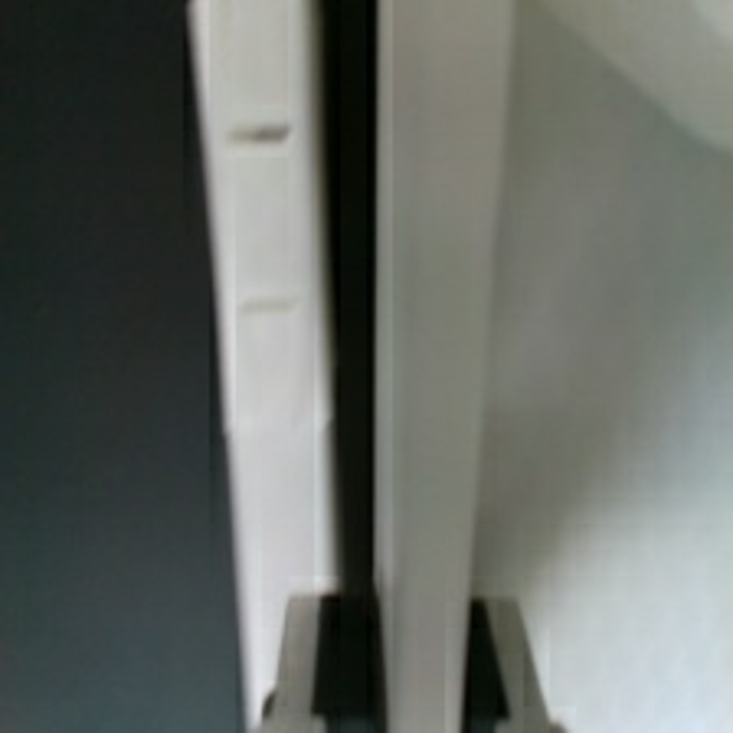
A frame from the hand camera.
Q1. What distance separates the surface at [217, 485] from the camera in cm? Reply in plain English.
A1. Somewhere near 14.3 centimetres.

Q2. Which one is farther, camera-wise: the surface at [250, 273] or the surface at [89, 577]? Reply in plain English.
A2. The surface at [89, 577] is the farther one.

Q3. What's the as-the-crow-flies distance from the surface at [217, 485] to the surface at [276, 83] in cm? Reply in plain English.
A3. Roughly 6.9 centimetres.

Q4. Need to know if the surface at [148, 669] is further from the camera than the surface at [276, 83]. Write 1 for yes and 0 for no.
A4. 1

Q5. Find the depth of the surface at [145, 152]. In cm, please. Reply in plain English.
A5. Around 13.0 centimetres.

Q6. camera to the surface at [76, 646] distance pls
In cm, please. Reply in plain English.
A6. It's about 15.0 centimetres away.

Q7. Give the 3D distance separating the surface at [250, 273] and the surface at [148, 669]. In cm, please. Reply in plain English.
A7. Straight line: 8.5 centimetres.

